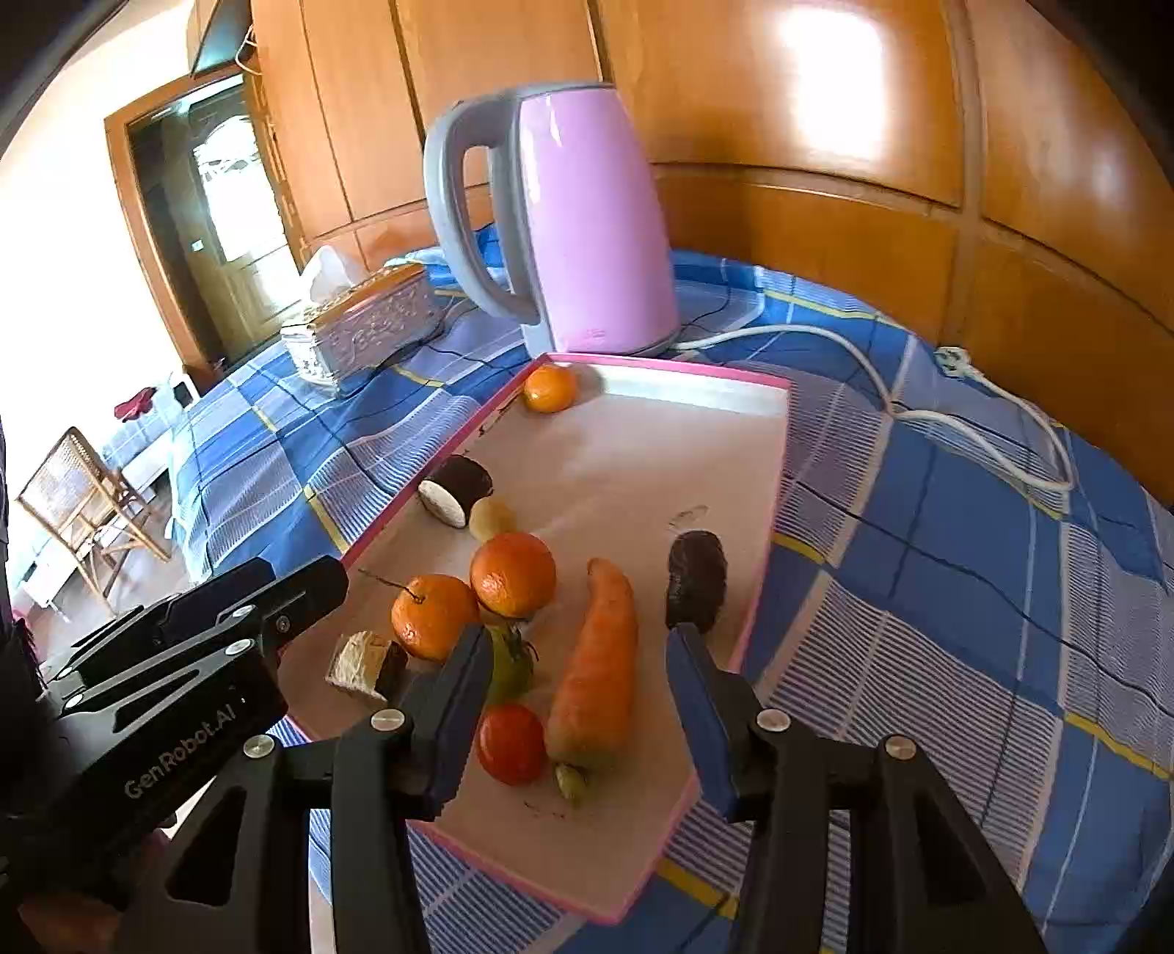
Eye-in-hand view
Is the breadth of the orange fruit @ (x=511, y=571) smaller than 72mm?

Yes

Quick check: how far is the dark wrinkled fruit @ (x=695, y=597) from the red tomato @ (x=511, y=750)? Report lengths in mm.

86

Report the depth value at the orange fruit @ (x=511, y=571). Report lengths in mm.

183

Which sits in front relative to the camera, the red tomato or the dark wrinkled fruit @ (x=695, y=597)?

red tomato

